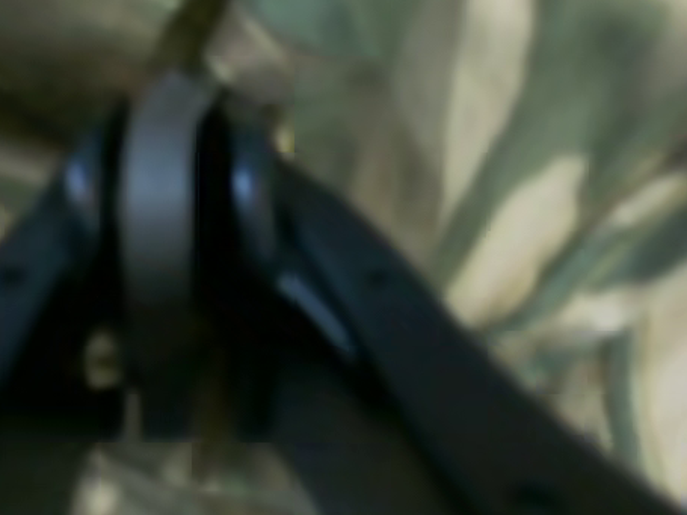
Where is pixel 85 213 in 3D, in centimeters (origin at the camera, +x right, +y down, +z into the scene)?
(-2.9, -0.5, 8.8)

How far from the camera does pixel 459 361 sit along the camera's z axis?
0.243 ft

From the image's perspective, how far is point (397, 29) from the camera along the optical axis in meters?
0.115

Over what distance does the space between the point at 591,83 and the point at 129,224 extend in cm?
6.6

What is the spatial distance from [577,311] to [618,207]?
0.055 ft

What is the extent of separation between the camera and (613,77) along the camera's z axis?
0.379ft

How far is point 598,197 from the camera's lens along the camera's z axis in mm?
124

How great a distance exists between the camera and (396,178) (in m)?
0.123

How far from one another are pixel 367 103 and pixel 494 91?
0.056 feet

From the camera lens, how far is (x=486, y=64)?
0.382ft

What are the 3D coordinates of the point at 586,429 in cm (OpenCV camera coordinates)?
(3.6, 2.6, 13.7)

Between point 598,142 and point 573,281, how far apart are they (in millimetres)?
21

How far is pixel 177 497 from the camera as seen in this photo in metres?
0.136

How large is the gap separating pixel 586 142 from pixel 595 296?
24 mm

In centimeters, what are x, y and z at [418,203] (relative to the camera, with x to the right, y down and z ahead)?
(1.0, -0.8, 12.5)

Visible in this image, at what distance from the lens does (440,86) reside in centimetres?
11.8

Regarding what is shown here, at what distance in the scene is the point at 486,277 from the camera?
0.422 feet
